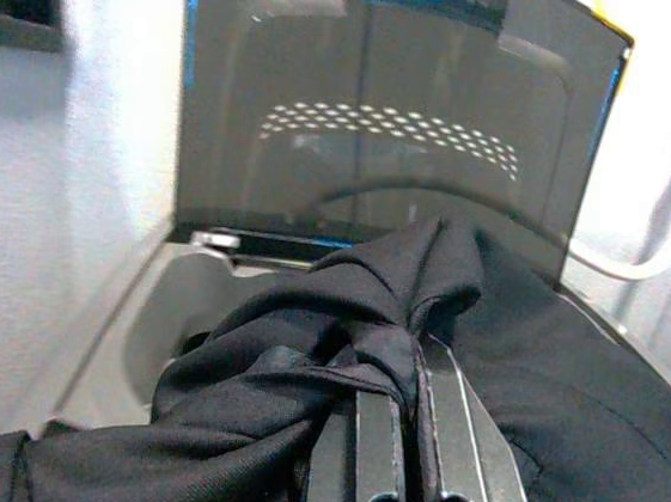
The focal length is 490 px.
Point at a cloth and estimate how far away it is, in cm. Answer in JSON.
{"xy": [197, 489], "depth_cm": 8.3}
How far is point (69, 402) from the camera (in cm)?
25.6
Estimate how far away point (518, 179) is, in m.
0.511
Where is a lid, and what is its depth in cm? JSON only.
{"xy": [345, 120], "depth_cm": 47.5}
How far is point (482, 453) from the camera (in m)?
0.071
